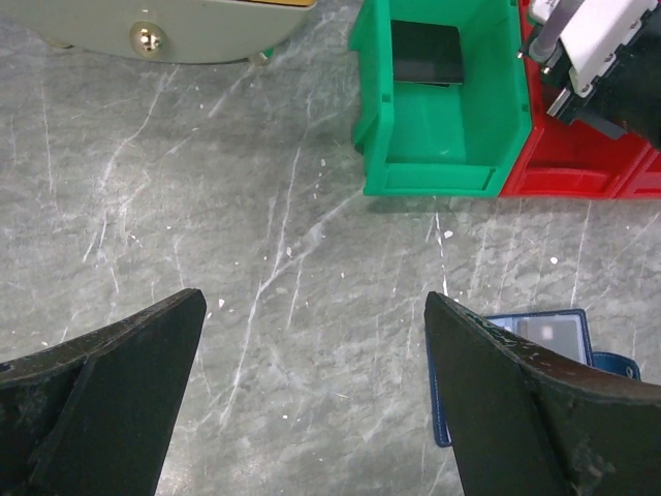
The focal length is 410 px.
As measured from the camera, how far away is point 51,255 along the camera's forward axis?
29.7 centimetres

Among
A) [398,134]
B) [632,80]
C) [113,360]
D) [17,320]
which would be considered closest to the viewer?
[113,360]

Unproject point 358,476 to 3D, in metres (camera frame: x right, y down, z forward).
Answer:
(0.023, 0.181, 0.322)

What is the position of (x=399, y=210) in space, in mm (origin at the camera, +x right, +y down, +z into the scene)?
(62, -36, 358)

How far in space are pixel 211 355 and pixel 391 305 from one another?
15.2cm

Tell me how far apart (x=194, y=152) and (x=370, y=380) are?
23.6cm

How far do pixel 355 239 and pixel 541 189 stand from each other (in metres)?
0.169

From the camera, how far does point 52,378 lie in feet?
0.243

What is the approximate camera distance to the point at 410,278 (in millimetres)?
352

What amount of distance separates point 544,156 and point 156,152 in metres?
0.358

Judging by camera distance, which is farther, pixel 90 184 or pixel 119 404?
pixel 90 184

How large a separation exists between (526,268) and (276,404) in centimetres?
25.6

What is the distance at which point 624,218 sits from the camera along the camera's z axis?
40.9cm

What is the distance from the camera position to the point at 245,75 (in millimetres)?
346

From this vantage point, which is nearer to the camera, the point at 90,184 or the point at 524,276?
the point at 90,184

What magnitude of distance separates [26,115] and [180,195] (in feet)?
0.422

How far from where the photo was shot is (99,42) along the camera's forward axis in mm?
287

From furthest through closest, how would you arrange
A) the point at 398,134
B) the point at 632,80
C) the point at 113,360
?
1. the point at 398,134
2. the point at 632,80
3. the point at 113,360

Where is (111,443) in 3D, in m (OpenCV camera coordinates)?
(-0.051, 0.045, 0.094)

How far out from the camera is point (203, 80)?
338 millimetres

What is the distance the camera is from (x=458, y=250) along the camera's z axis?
36.5cm

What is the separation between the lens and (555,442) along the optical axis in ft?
0.238

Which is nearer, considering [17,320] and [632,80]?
[632,80]
